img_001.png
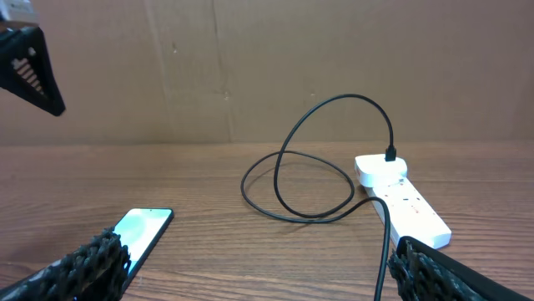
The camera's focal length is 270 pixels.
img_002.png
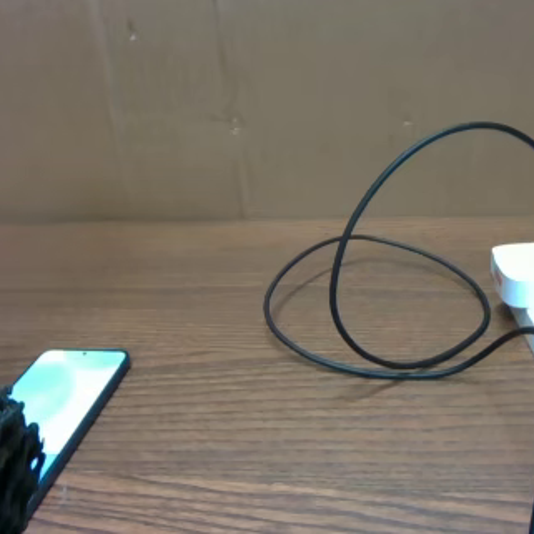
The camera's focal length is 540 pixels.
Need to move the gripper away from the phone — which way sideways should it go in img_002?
right
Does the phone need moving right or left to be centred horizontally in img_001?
right
